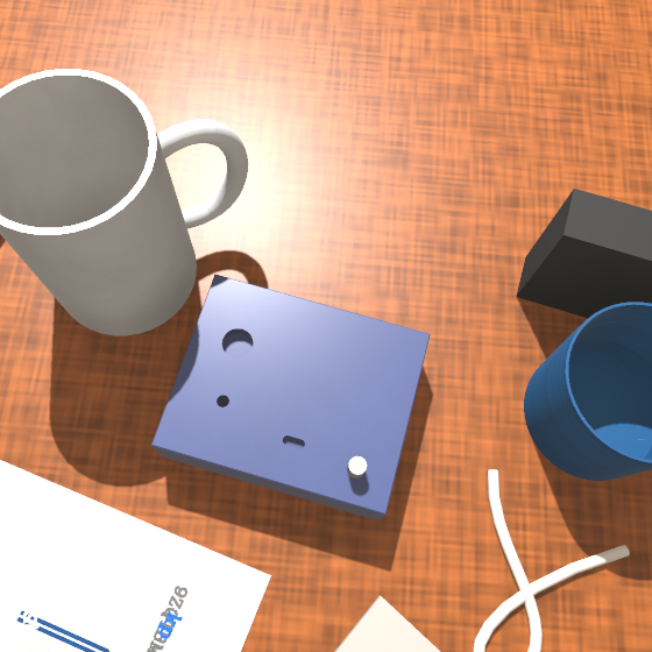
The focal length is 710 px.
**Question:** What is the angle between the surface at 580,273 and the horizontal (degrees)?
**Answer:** roughly 90 deg

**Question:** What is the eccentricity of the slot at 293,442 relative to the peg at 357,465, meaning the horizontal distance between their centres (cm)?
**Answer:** roughly 3.0 centimeters

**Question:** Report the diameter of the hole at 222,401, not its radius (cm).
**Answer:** roughly 0.6 centimeters

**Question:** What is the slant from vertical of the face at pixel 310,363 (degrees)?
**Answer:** roughly 90 deg

